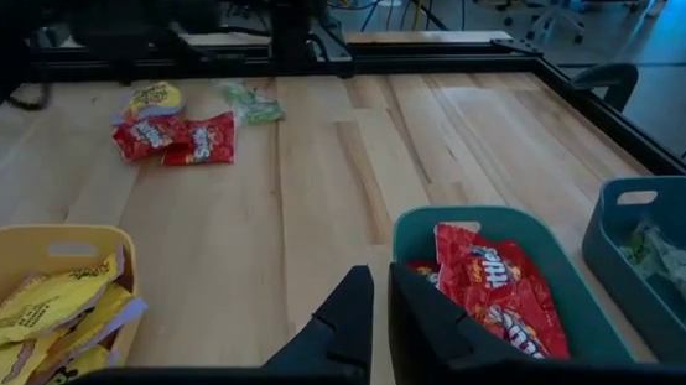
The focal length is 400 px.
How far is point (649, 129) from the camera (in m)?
2.17
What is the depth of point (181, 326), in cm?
26.7
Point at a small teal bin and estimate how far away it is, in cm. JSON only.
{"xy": [597, 346], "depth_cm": 21.4}
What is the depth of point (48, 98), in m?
0.50
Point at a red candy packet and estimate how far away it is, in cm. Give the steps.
Position in the image: (493, 282)
Edges: (435, 230), (567, 341)
Span in the image = sqrt((567 - 435)^2 + (341 - 230)^2) = 172 px
Real span ≈ 9.9 cm
Distance = focal length * real span / span in the image = 400 * 9.9 / 172 = 23.0 cm
